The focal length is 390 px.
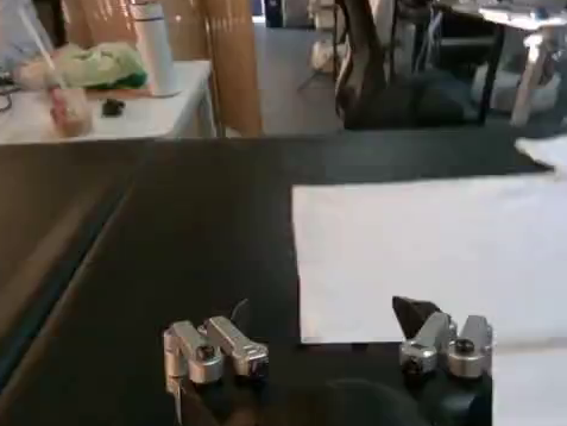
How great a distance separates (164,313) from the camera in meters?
0.383

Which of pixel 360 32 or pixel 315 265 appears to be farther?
pixel 360 32

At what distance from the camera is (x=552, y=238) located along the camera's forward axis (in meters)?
0.420

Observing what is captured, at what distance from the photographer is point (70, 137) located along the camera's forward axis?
0.765m

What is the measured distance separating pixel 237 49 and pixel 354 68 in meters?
0.785

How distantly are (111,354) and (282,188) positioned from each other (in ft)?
0.973

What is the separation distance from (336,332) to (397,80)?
4.933 ft

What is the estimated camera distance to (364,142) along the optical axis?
2.135ft

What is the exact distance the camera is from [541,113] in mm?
2626

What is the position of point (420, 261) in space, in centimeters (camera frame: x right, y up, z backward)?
(14.5, -5.1, -40.8)

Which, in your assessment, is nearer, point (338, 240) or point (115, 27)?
point (338, 240)

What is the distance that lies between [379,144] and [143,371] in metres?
0.480

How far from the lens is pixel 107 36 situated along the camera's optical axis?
2.162 metres

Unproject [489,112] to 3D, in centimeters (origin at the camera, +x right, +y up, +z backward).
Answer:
(145.8, 71.0, -268.9)

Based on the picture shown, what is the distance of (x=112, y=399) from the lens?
12.35 inches

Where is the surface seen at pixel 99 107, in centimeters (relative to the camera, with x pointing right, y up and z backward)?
(-40.8, 23.4, -89.2)

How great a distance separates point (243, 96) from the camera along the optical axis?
7.882 feet

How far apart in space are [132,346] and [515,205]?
45.9 centimetres

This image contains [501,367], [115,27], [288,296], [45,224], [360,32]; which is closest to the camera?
[501,367]

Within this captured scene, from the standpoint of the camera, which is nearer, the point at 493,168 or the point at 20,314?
the point at 20,314

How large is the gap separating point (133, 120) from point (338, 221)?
21.44 inches

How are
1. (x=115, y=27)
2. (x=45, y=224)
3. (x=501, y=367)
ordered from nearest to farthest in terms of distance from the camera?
(x=501, y=367), (x=45, y=224), (x=115, y=27)

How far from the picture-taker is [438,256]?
411mm
